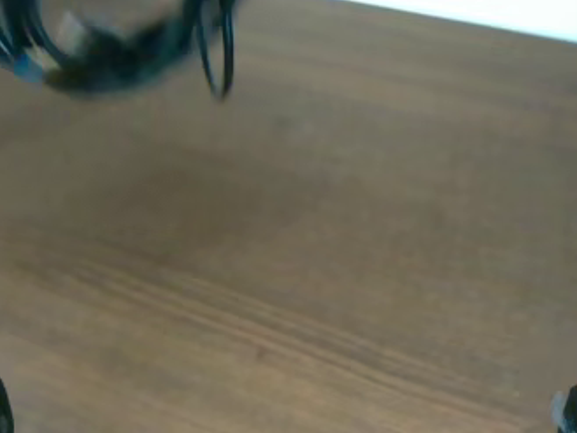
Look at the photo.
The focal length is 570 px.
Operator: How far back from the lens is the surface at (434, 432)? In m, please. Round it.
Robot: Somewhere near 0.40 meters.
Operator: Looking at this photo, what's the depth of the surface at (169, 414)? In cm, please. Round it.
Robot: Estimated at 42 centimeters.
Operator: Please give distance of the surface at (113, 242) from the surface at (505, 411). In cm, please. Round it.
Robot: Best guess: 34 centimeters.
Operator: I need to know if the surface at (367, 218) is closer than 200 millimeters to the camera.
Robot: No
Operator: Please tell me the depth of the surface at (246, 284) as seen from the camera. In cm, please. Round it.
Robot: About 47 centimeters.
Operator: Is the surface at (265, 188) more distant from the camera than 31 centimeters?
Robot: Yes
